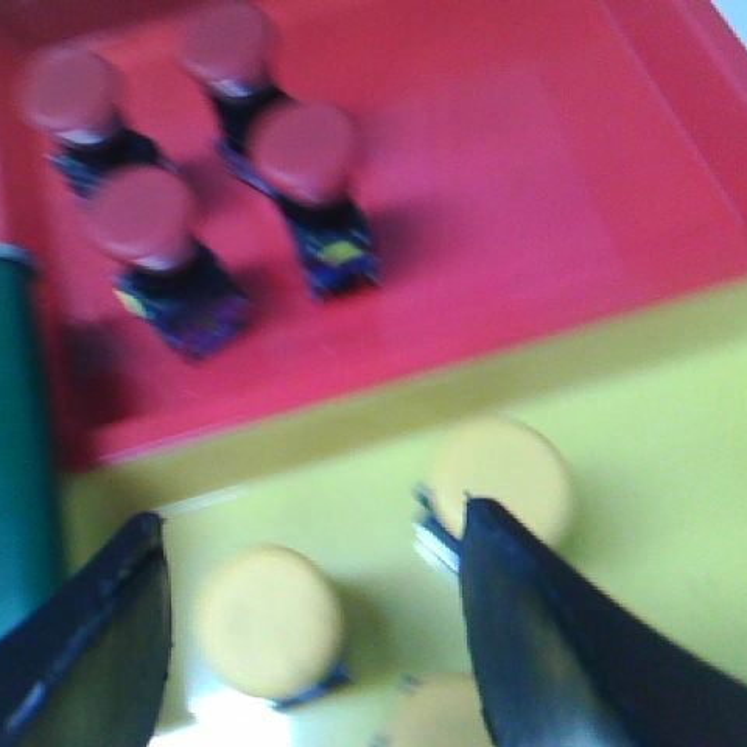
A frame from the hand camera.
Would the red tray near (579, 162) appear on the right or left if this photo were shown mirrored?
A: right
B: left
B
Judging by the camera image, is 'the gripper is not to the left of the red button near (143, 210)' true or false?
A: true
B: false
A
